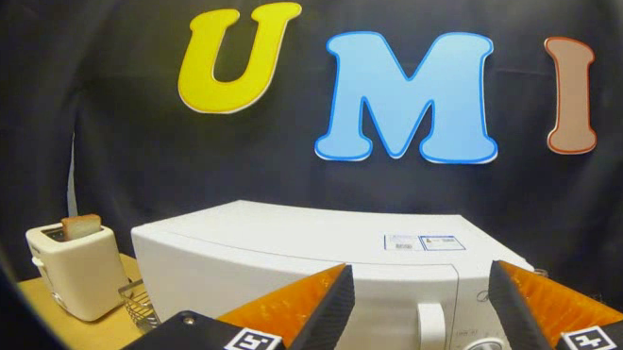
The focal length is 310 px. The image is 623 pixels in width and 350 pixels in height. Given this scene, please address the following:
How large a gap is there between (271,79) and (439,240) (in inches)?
19.08

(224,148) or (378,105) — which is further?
(224,148)

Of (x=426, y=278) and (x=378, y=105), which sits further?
(x=378, y=105)

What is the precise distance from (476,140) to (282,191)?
391 mm

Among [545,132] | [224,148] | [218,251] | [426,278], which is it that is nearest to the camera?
[426,278]

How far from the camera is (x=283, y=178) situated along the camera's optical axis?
616mm

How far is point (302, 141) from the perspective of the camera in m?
0.601

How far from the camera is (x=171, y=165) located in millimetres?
693

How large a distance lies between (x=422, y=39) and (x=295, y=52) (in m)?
0.264

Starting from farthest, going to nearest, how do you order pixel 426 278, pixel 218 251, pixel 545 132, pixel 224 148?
pixel 224 148
pixel 545 132
pixel 218 251
pixel 426 278

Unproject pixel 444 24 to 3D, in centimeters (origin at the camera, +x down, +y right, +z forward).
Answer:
(-35.9, 25.0, 52.0)

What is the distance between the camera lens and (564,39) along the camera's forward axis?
441mm

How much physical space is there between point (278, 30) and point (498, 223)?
0.658 meters

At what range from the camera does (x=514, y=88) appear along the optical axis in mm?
479

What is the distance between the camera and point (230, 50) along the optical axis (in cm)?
64.5

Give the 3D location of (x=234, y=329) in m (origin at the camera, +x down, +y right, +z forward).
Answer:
(0.060, -0.032, 0.093)

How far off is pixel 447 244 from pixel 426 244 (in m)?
0.023

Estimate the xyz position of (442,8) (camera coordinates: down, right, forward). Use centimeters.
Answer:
(-41.0, 25.0, 52.3)

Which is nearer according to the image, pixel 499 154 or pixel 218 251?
pixel 218 251

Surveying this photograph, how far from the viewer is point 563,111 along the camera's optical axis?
456 millimetres

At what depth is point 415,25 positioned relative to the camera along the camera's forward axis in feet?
1.762

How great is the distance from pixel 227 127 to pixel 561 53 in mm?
748

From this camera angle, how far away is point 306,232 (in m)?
0.365
